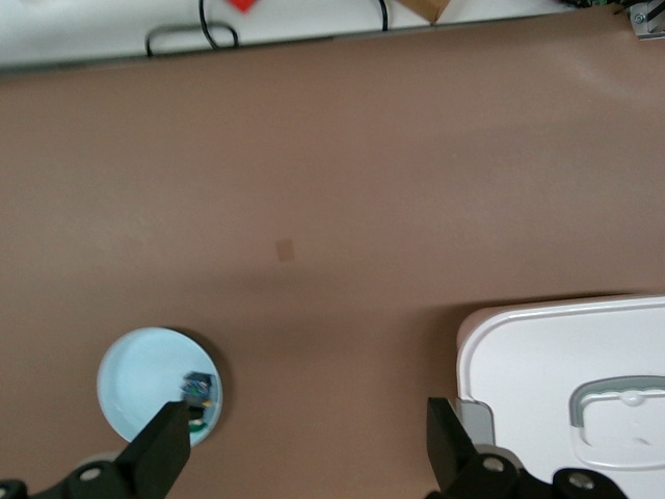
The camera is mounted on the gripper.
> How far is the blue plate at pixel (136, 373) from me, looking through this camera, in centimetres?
Somewhere near 59.7 centimetres.
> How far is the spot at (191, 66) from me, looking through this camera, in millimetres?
Around 559 millimetres.
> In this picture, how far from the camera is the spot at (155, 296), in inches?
23.1 inches.
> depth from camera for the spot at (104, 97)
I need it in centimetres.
Maybe 57.3 centimetres.
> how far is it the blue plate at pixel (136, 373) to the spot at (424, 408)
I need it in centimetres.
approx 42.4 centimetres
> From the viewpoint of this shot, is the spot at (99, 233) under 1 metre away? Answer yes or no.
Yes.
